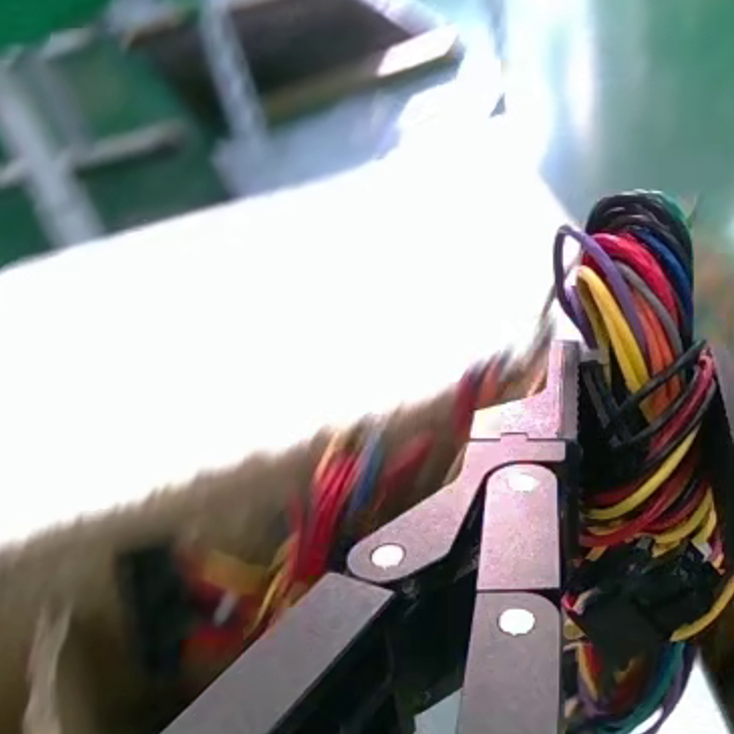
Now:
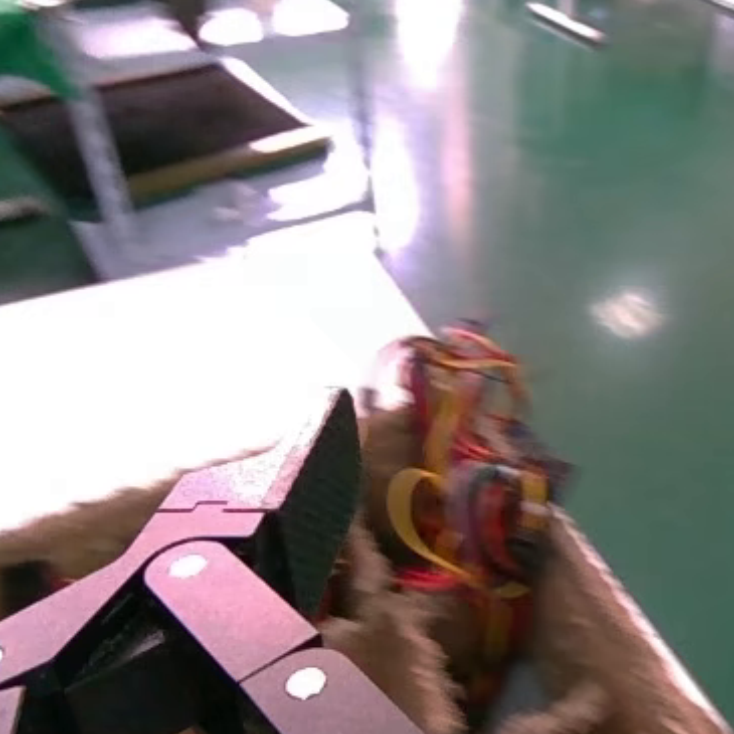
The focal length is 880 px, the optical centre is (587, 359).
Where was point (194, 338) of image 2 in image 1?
[333, 262]
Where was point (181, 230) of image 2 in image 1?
[319, 148]
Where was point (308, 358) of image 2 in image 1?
[454, 281]
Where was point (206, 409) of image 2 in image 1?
[350, 339]
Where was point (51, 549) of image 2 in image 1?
[185, 526]
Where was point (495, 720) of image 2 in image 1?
hidden
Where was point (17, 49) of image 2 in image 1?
out of view
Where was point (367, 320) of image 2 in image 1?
[514, 238]
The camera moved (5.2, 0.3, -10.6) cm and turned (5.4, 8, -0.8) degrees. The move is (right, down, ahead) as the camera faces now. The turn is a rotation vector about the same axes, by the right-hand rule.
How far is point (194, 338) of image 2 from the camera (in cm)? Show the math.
Match in image 1: (333, 262)
Lens distortion: small
With the camera's turn undone = (333, 262) rotated by (-5.4, -8, 0.8) degrees = (196, 338)
Parallax in x = 196 - 194 = 2 px, too small to triangulate
Depth by eye ≈ 97.4 cm
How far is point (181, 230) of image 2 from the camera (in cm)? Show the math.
Match in image 1: (319, 148)
Lens distortion: small
With the camera's turn undone = (319, 148) rotated by (-5.4, -8, 0.8) degrees = (187, 221)
Parallax in y = 221 - 230 = -9 px, too small to triangulate
Depth by eye ≈ 172.3 cm
